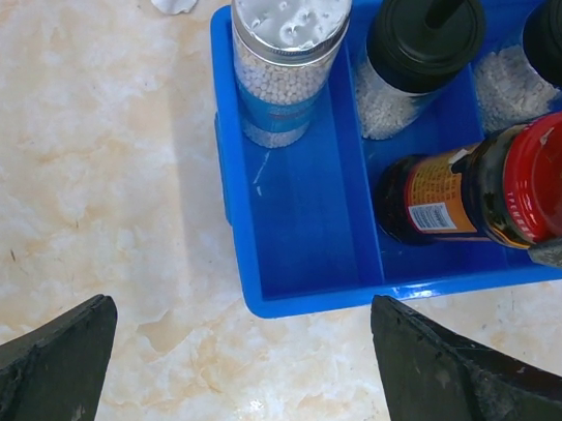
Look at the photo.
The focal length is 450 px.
Q: In the left-right direction, how far is the red-capped jar at (525, 188) from the fingers? Roughly is fine.
A: 13 centimeters right
Q: 20 centimeters forward along the gripper axis — would that still leave it short of the red-capped jar at (525, 188)? Return a boolean.
A: False
